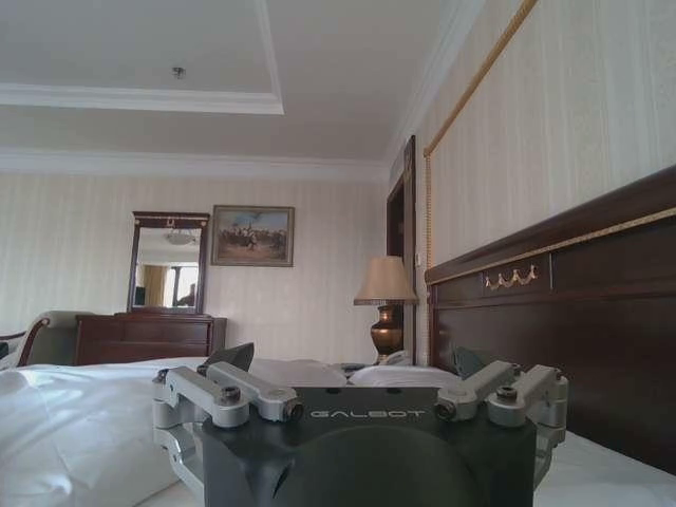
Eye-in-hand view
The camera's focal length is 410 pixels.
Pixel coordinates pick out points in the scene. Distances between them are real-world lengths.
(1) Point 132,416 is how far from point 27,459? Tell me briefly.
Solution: 17 cm or so.
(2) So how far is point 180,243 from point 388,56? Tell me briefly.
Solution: Somewhere around 261 cm.
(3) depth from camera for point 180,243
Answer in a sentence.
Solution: I'd say 404 cm.
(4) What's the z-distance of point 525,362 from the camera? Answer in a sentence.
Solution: I'd say 125 cm.
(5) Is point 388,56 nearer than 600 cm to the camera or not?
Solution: Yep
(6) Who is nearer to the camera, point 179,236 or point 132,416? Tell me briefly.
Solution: Going with point 132,416.
